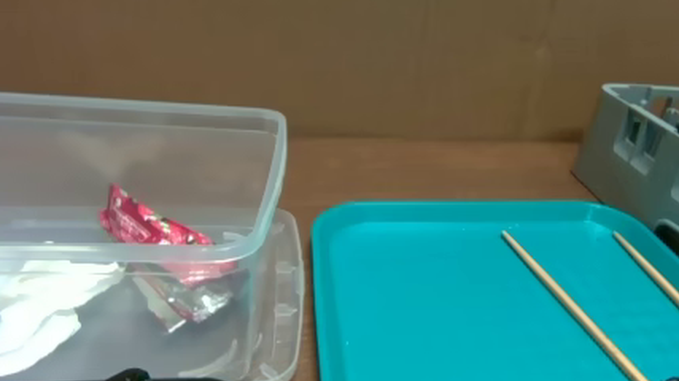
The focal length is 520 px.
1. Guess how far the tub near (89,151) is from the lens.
40.6 cm.
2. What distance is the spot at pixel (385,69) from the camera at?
59.3 cm.
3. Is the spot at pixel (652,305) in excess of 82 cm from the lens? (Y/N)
N.
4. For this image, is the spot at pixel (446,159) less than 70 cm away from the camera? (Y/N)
Y.
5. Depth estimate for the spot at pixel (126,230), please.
38.3 cm.
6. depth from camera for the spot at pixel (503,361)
31.3 cm.
